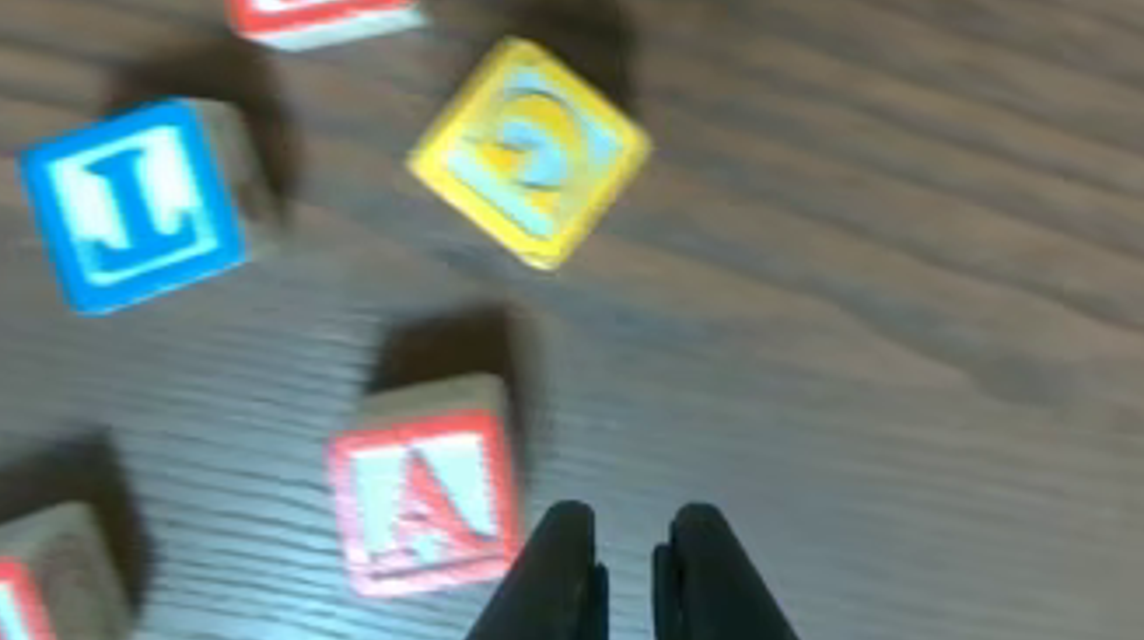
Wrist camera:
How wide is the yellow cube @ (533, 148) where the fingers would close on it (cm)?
~3.2 centimetres
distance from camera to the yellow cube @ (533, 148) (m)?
~0.197 metres
